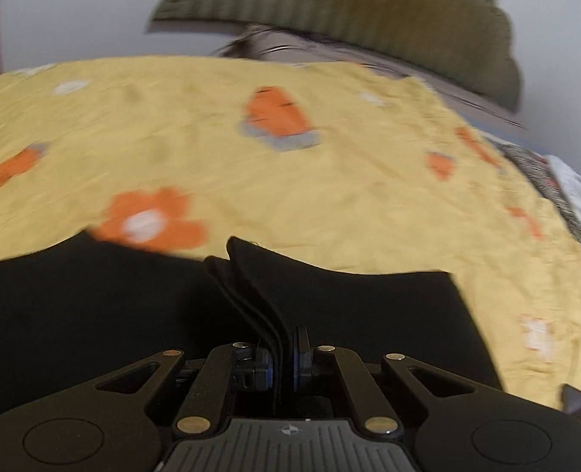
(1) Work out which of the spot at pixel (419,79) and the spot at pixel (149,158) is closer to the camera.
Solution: spot at pixel (149,158)
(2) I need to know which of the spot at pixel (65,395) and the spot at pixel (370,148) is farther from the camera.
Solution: spot at pixel (370,148)
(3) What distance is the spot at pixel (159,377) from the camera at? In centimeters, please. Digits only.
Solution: 7.7
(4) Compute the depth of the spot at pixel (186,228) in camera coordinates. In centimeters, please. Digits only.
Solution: 24.4
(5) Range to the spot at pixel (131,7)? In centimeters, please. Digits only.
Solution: 87.5
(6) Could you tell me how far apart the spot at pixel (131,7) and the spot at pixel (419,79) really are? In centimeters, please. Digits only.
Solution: 107.2
